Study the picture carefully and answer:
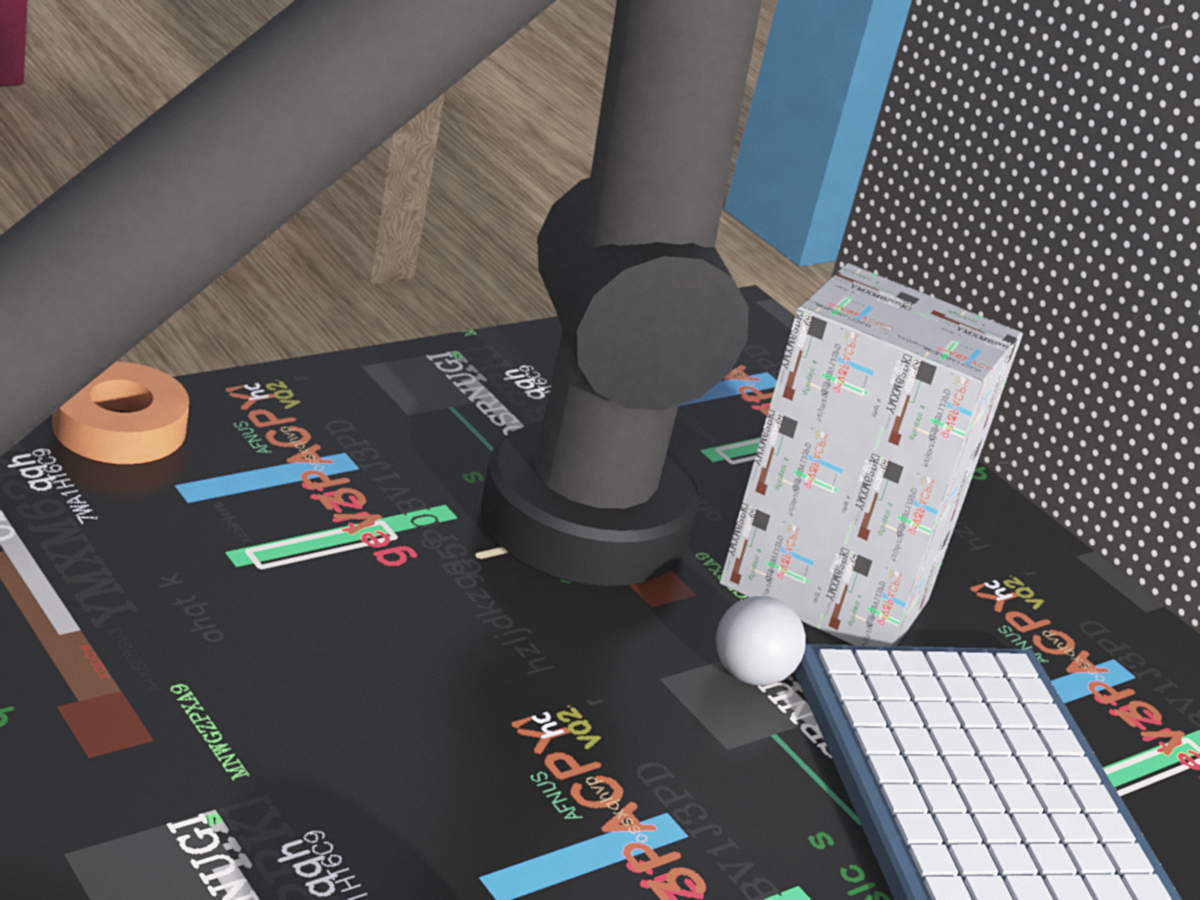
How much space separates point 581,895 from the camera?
2.680 ft

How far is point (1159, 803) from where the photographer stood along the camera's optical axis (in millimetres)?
943

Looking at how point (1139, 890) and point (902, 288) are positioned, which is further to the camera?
point (902, 288)

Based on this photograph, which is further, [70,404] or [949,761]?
[70,404]

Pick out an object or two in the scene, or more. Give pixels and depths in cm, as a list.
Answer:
- box (867, 455): 95.4 cm

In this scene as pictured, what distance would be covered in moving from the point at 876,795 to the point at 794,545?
154 millimetres

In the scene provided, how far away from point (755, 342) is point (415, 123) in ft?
4.21

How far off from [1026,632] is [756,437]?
204 millimetres

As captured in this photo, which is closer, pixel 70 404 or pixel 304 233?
pixel 70 404

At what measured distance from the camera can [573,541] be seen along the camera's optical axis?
982mm

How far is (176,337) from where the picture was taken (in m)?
2.35

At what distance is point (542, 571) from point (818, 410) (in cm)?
16.1

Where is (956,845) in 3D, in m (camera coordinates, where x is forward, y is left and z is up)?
(0.863, -0.155, -0.172)

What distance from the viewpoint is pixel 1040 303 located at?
1.24 meters

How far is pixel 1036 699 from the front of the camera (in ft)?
3.17

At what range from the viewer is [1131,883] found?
0.86m

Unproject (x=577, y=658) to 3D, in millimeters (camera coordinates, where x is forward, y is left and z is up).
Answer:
(949, 11, -100)

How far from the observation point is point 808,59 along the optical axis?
275.8 centimetres
